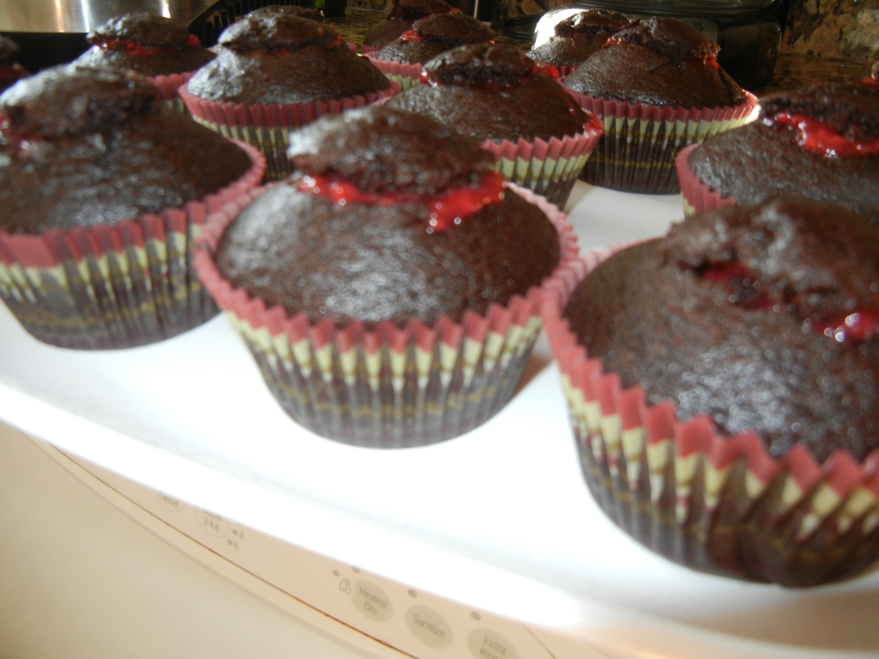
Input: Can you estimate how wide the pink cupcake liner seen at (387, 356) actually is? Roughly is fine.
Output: 6 cm.
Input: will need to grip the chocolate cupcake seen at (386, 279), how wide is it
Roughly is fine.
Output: 7 cm.
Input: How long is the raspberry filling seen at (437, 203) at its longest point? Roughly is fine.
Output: 4 cm.
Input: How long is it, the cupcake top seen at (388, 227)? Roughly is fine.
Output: 6 cm.
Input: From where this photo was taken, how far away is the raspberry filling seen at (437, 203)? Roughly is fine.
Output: 16 cm.
